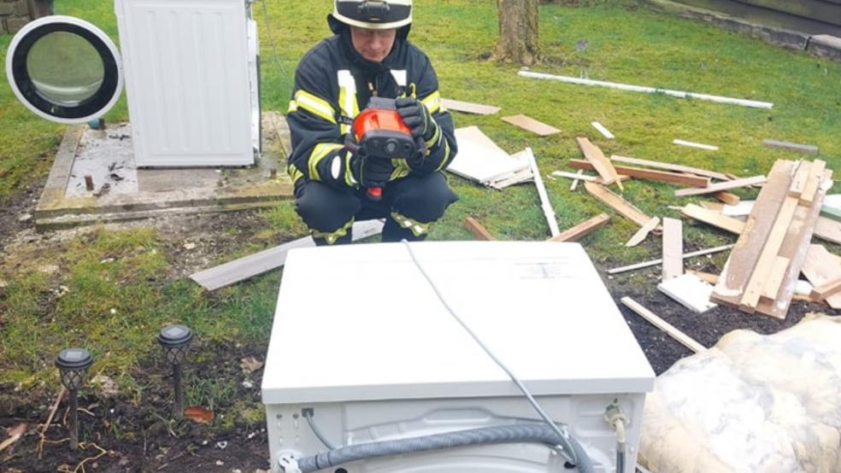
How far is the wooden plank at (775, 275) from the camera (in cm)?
358.2
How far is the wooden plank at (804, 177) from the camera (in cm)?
423.8
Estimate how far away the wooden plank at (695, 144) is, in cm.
537.9
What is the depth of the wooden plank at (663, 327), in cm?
334.2
